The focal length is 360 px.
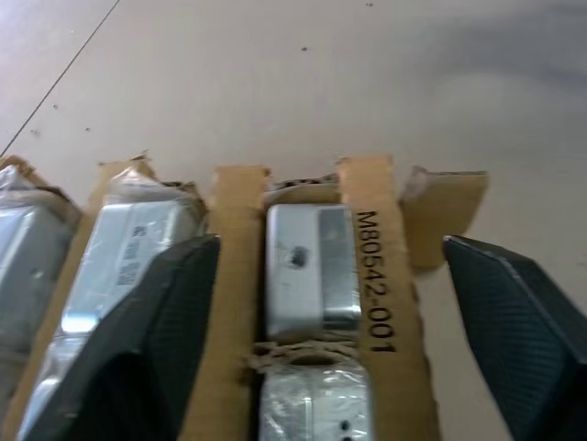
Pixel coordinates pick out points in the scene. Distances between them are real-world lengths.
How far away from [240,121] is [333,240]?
0.117m

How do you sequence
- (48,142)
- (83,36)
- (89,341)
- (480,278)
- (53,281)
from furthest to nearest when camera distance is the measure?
(83,36), (48,142), (53,281), (480,278), (89,341)

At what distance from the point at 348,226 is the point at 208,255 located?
0.040m

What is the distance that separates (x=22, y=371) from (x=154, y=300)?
6.6 centimetres

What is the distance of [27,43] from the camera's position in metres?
0.248

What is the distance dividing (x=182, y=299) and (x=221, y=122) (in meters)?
0.141

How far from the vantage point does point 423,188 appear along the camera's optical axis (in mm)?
115

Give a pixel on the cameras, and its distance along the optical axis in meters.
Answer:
[311,266], 0.097 meters

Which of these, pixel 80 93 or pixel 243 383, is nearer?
pixel 243 383

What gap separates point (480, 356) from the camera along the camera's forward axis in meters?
0.083

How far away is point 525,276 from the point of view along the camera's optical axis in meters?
0.069

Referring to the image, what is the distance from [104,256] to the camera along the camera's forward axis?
0.102 meters

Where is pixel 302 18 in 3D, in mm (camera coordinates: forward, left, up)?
(242, -5, 138)

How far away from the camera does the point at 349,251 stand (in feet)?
0.324

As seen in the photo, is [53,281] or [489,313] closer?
[489,313]

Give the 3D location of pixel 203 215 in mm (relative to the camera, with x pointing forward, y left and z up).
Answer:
(120, 30, 3)

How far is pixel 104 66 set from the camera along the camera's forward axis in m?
0.229

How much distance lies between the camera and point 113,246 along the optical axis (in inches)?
4.05
